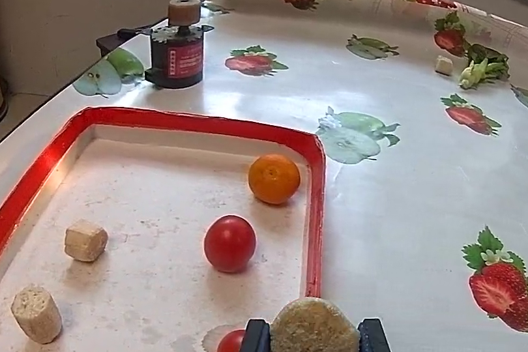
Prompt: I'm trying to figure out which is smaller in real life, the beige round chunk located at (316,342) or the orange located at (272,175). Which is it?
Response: the beige round chunk

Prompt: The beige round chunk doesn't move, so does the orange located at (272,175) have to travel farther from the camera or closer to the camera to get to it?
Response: closer

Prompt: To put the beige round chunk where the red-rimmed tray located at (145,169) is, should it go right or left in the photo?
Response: left

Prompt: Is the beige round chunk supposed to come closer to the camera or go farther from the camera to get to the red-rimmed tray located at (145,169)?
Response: farther

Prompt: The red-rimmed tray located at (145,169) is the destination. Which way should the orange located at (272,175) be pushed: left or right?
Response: left

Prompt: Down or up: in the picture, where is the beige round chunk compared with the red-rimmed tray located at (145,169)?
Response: down

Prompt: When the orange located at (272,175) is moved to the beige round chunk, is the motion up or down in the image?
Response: down

